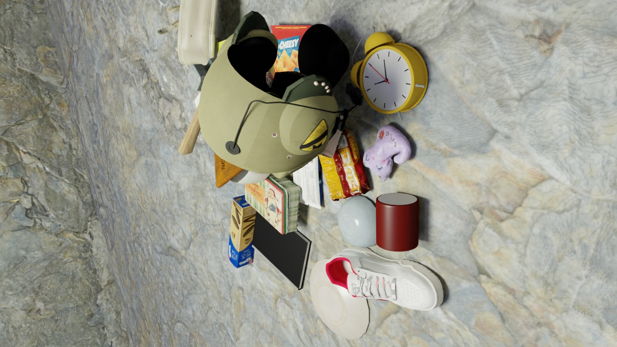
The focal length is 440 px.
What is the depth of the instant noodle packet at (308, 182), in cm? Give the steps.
Endpoints: (316, 156), (320, 209)
Physical size ≈ 11.6 cm
Size in pixels = √((320 - 316)² + (209 - 156)²) = 53 px
Distance = focal length × physical size / size in pixels = 440 × 11.6 / 53 = 96.3 cm
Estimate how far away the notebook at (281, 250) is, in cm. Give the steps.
Endpoints: (256, 212), (300, 289)
Physical size ≈ 22.6 cm
Size in pixels = √((300 - 256)² + (289 - 212)²) = 89 px
Distance = focal length × physical size / size in pixels = 440 × 22.6 / 89 = 111.7 cm
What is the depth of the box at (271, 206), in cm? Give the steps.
Endpoints: (281, 178), (281, 234)
Physical size ≈ 13.3 cm
Size in pixels = 234 - 178 = 56 px
Distance = focal length × physical size / size in pixels = 440 × 13.3 / 56 = 104.5 cm
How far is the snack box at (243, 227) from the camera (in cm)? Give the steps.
Endpoints: (243, 195), (240, 267)
Physical size ≈ 19.8 cm
Size in pixels = √((243 - 240)² + (267 - 195)²) = 72 px
Distance = focal length × physical size / size in pixels = 440 × 19.8 / 72 = 121.0 cm
